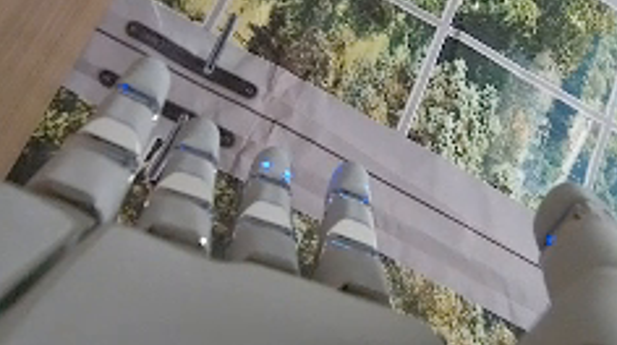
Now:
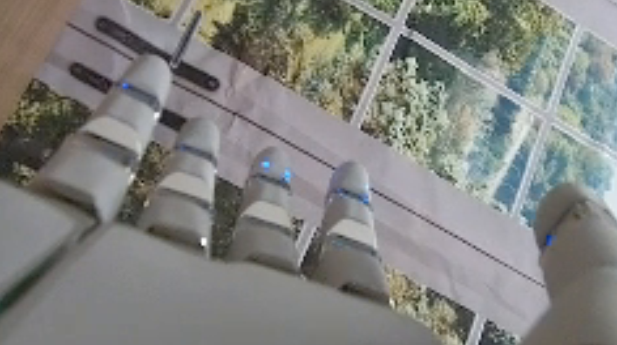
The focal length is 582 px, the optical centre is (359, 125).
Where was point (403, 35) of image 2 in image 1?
[450, 35]
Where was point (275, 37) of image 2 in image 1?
[315, 40]
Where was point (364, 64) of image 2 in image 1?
[410, 66]
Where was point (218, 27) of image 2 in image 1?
[254, 30]
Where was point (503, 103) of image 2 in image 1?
[558, 107]
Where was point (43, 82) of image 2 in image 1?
[71, 90]
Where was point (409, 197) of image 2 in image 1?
[460, 209]
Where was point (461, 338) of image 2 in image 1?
out of view
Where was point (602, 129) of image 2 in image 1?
out of view
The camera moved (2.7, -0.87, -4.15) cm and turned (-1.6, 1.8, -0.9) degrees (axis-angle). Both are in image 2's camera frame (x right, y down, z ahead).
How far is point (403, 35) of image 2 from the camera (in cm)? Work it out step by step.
Same point in image 1: (450, 35)
Lens distortion: small, but non-square pixels can throw off triangulation
Estimated depth: about 62.6 cm
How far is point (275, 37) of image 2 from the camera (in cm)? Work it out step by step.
Same point in image 1: (315, 40)
Lens distortion: small, but non-square pixels can throw off triangulation
Estimated depth: about 58.7 cm
